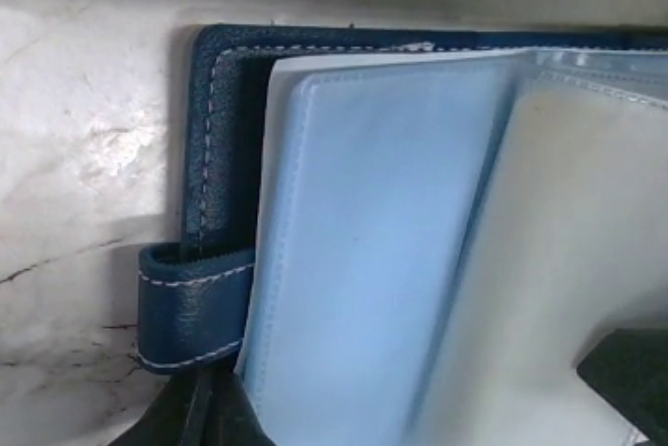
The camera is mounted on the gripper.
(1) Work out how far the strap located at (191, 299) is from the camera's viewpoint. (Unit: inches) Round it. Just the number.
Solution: 5
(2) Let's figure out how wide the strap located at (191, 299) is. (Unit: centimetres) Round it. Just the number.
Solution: 2
